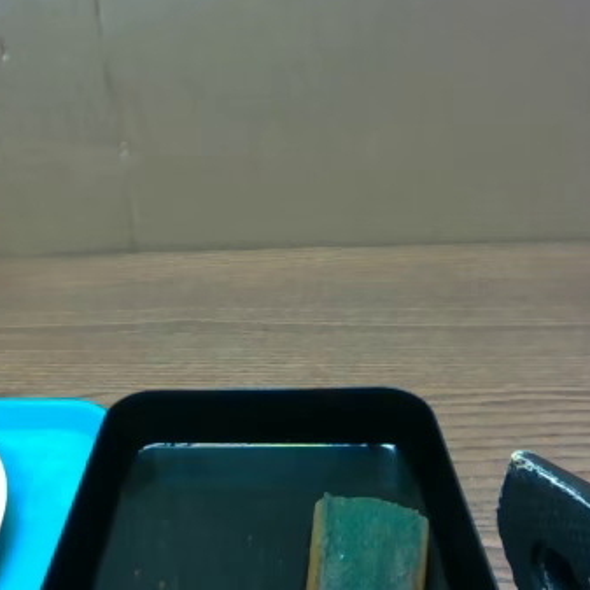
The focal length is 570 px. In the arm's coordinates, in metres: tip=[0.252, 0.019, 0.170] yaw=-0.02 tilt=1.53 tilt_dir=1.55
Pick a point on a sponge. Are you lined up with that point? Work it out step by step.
Sponge: at (368, 541)
Spot straight below the gripper: below the picture
Offset right in the picture ≈ 0.055 m
Offset up in the picture ≈ 0.107 m
Picture right, in the arm's axes = (cos(yaw), sin(yaw)) = (cos(-0.02), sin(-0.02)) = (1.000, -0.020)
Picture up, in the arm's axes = (-sin(yaw), cos(yaw)) = (0.020, 1.000)
Move = offset right * picture right + offset up * picture up = 0.055 * (1.000, -0.020) + 0.107 * (0.020, 1.000) = (0.057, 0.106) m
Target = tip + move = (0.252, 0.019) + (0.057, 0.106) = (0.309, 0.125) m
Length of the move = sqrt(0.057^2 + 0.106^2) = 0.120 m
Lined up (within 0.02 m)? 0.120 >= 0.02, so no
